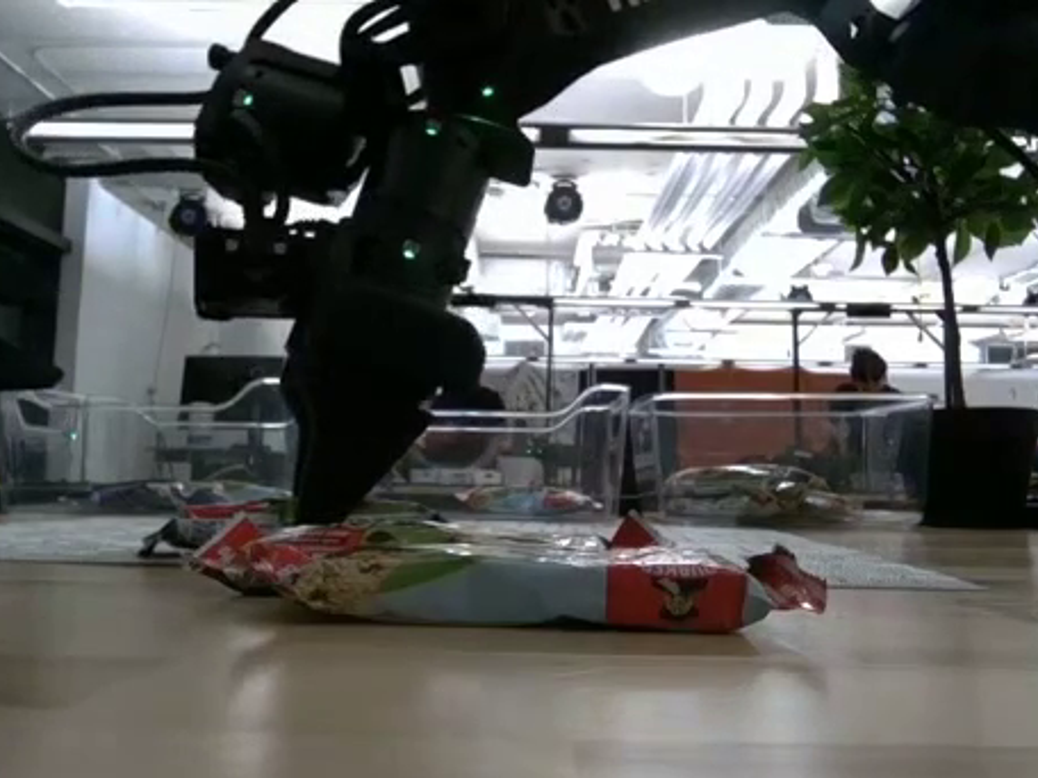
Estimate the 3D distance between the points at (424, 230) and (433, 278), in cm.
2.1
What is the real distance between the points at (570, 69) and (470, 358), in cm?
19.2
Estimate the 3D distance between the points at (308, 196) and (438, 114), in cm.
7.5
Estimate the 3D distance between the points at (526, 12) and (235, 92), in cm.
13.8
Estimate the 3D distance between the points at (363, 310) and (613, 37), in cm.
21.0
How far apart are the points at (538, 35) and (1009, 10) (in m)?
0.215
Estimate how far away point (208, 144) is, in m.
0.345
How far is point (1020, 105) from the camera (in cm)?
37.3
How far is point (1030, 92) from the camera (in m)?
0.363
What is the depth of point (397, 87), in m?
0.351
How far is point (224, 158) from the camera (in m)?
0.349
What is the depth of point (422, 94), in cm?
40.2
